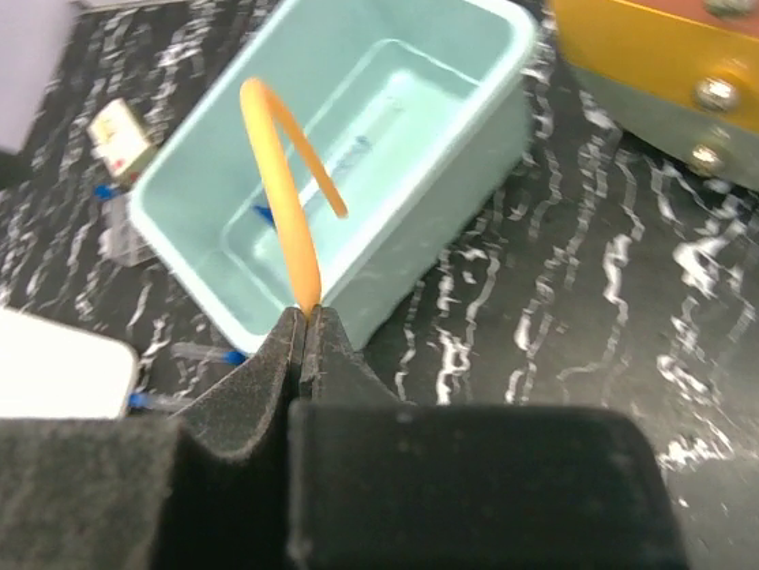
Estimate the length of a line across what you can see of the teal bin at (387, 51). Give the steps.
Real span ~ 23.4 cm
Edges: (234, 58), (453, 238)
Apparent span = sqrt((453 - 234)**2 + (238 - 58)**2) = 283 px
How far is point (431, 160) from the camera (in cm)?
37.2
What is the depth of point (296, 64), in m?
0.516
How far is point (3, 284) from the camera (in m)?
0.773
